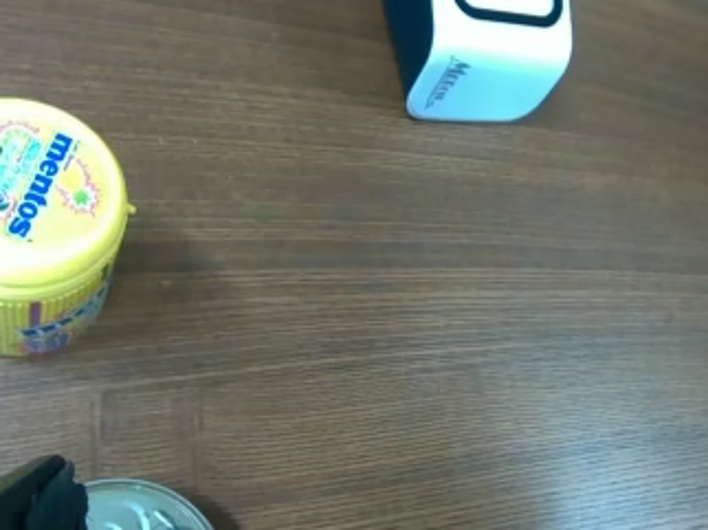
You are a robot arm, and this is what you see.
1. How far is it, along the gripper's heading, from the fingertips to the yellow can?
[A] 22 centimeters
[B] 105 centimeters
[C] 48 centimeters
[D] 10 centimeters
D
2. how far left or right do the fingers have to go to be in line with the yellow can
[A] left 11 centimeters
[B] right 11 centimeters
A
